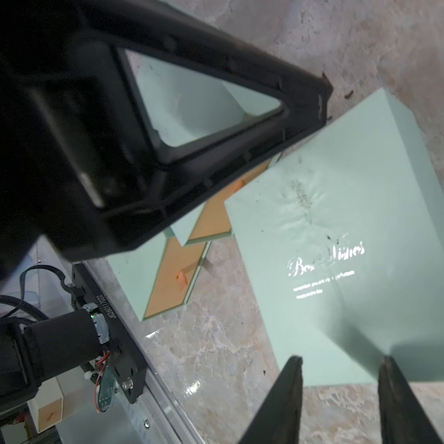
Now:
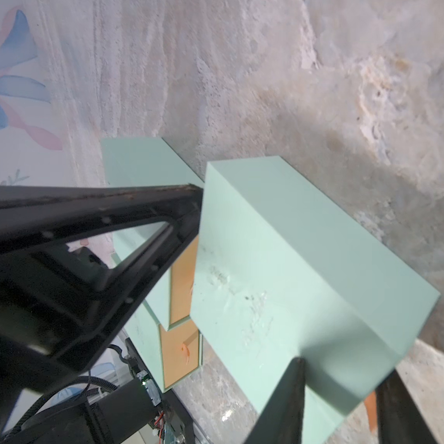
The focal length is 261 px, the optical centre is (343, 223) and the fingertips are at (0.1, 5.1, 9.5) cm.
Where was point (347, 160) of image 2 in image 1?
out of view
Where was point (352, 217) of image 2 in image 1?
out of view
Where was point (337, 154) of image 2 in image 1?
out of view
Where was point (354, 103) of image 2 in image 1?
out of view
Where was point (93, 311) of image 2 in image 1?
[160, 180]
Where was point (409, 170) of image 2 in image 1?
out of view
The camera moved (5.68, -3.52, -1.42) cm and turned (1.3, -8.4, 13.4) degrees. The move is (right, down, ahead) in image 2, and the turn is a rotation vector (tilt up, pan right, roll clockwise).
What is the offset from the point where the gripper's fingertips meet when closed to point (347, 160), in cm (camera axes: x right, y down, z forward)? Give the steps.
Same point in image 1: out of view, so can't triangulate
Depth by eye ≈ 10.4 cm
Right of the camera = (x - centre x) × depth / focal length = (347 - 343) × 10.4 / 261 = 0.2 cm
Down from the camera = (y - centre y) × depth / focal length = (160 - 223) × 10.4 / 261 = -2.5 cm
From the fingertips = (right, down, depth) - fingertips = (0.2, -2.5, 10.4) - (0.1, 5.1, 9.5) = (0.1, -7.6, 0.9) cm
Would closing now pinch that exact spot? no
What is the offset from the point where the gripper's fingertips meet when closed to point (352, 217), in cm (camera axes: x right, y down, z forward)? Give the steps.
Same point in image 1: out of view, so can't triangulate
Depth by eye ≈ 11.0 cm
Right of the camera = (x - centre x) × depth / focal length = (352 - 343) × 11.0 / 261 = 0.4 cm
Down from the camera = (y - centre y) × depth / focal length = (217 - 223) × 11.0 / 261 = -0.3 cm
From the fingertips = (right, down, depth) - fingertips = (0.4, -0.3, 11.0) - (0.1, 5.1, 9.5) = (0.3, -5.4, 1.5) cm
Would closing now pinch that exact spot? no
